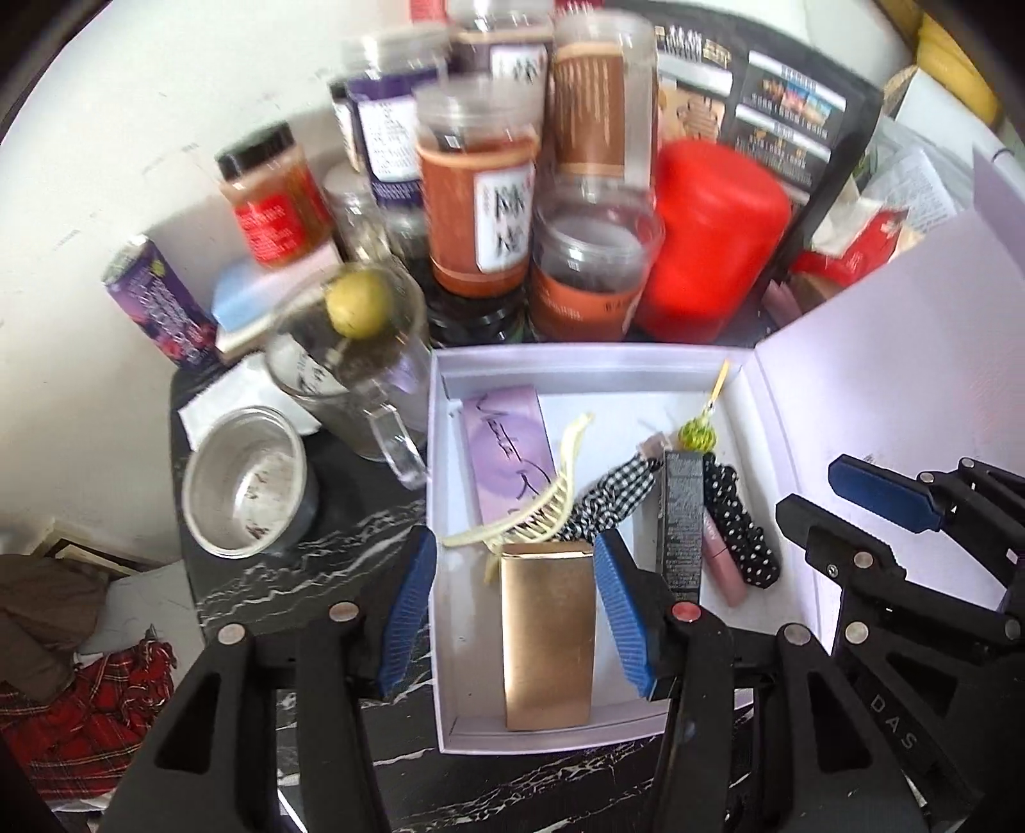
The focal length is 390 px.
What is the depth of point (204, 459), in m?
0.205
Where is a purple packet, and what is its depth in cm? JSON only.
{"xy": [507, 437], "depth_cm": 24.6}
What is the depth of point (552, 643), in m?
0.165
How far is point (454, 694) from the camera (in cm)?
19.2
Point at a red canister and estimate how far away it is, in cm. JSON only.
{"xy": [724, 209], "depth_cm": 18.1}
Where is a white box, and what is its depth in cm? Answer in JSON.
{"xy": [639, 391], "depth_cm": 27.9}
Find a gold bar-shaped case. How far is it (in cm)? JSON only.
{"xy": [546, 580], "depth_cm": 16.9}
